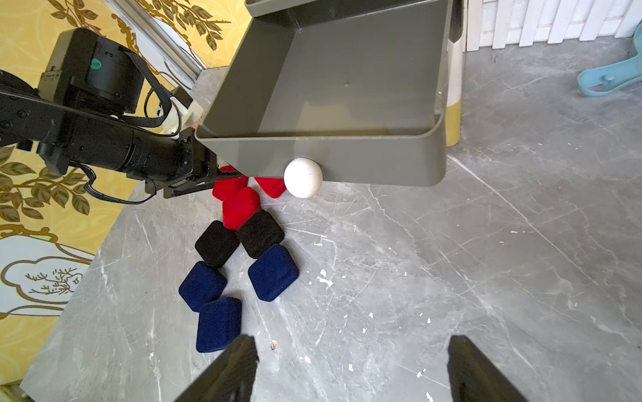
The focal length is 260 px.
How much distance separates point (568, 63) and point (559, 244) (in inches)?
9.58

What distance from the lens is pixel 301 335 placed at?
326 millimetres

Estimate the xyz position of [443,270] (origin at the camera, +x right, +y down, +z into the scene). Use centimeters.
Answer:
(14.1, 7.4, 28.6)

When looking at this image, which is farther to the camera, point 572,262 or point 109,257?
point 109,257

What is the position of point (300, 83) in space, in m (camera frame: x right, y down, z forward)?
(-0.021, -0.118, 0.284)

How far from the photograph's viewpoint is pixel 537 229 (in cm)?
26.1

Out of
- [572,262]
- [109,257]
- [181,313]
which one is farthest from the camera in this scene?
[109,257]

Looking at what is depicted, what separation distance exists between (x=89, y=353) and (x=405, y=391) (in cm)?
51.3

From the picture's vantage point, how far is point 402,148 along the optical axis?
0.151 m

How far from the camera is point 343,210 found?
0.375m

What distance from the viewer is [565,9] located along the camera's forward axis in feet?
0.994

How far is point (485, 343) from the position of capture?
0.243m

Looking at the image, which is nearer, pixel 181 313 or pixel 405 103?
pixel 405 103

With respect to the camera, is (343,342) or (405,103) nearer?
(405,103)

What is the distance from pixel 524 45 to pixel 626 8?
105 mm

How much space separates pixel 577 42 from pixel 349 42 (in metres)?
0.333

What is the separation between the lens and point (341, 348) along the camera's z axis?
300mm

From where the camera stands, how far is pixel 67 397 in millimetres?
449

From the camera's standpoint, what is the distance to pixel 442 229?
0.999ft

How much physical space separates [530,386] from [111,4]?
942 millimetres

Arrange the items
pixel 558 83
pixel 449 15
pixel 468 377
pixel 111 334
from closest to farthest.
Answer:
pixel 468 377 → pixel 449 15 → pixel 558 83 → pixel 111 334

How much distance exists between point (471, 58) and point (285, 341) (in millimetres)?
472

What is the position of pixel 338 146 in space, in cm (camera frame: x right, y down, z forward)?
(1.2, -3.3, 16.9)
